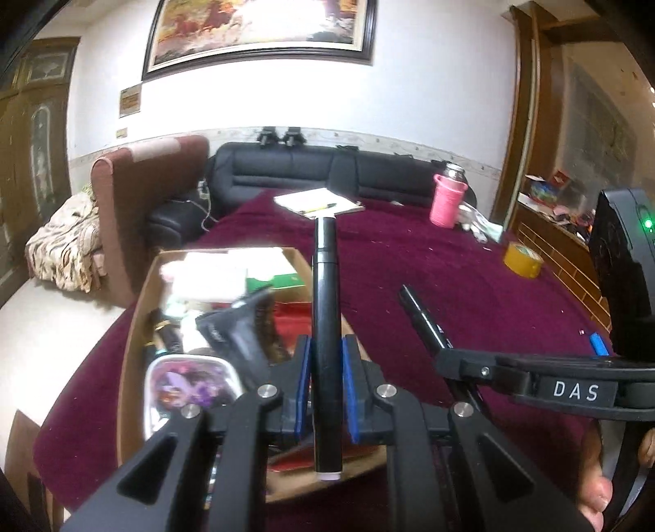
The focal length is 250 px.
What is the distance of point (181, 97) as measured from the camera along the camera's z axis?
136.6cm

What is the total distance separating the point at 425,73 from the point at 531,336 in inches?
74.00

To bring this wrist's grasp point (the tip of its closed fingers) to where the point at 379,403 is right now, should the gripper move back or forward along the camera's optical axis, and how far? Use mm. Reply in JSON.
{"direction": "back", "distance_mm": 56}

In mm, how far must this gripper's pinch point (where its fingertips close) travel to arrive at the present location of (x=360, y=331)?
166

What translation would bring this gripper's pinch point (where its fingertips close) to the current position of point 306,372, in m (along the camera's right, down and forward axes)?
(-0.008, 0.002, -0.039)

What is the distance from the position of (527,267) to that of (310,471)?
614 millimetres

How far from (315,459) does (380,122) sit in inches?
74.05

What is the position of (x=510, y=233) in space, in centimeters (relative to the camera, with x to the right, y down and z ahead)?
(67.7, -15.4, 74.0)

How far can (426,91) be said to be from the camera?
1354 mm

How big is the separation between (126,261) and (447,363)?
1457mm

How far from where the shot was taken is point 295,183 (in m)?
1.491

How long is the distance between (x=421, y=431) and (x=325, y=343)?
2.50 inches

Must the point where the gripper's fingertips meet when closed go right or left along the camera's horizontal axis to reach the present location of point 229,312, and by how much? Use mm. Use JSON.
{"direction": "left", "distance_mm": 73}

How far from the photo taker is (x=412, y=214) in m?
0.723

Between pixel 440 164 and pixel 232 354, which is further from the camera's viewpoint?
pixel 440 164

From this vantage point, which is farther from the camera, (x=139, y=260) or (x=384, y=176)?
(x=384, y=176)

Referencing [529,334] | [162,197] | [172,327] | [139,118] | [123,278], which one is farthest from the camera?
[139,118]

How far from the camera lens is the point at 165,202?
1.220 meters

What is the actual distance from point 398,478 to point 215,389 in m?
0.142

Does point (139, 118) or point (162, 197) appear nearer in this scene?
point (162, 197)

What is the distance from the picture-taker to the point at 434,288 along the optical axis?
1.272ft

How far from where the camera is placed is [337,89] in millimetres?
1401

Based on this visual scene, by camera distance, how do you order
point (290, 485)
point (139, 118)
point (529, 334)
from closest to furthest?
point (290, 485), point (529, 334), point (139, 118)

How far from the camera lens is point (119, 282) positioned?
1.086 meters

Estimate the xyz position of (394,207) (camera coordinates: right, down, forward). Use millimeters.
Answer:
(211, -216, 756)

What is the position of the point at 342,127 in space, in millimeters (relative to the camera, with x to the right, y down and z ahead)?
(105, -1040, 1553)

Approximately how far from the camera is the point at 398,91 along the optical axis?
1.380 metres
